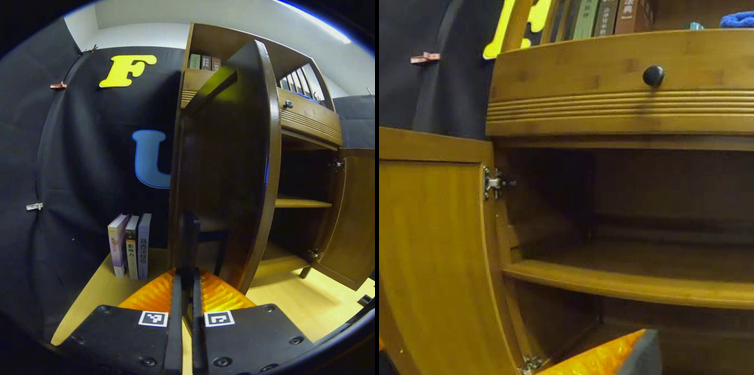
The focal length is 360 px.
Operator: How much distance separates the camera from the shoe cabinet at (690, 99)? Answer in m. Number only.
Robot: 0.357
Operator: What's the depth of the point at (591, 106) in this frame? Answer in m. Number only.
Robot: 0.419
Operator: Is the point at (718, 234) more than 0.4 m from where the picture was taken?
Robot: yes
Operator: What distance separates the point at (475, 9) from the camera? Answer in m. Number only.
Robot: 0.971
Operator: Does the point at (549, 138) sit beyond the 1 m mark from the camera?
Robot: no
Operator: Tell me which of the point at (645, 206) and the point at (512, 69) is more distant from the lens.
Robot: point at (645, 206)
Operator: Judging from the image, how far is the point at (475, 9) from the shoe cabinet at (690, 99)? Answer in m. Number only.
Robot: 0.917
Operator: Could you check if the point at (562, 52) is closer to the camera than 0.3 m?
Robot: no
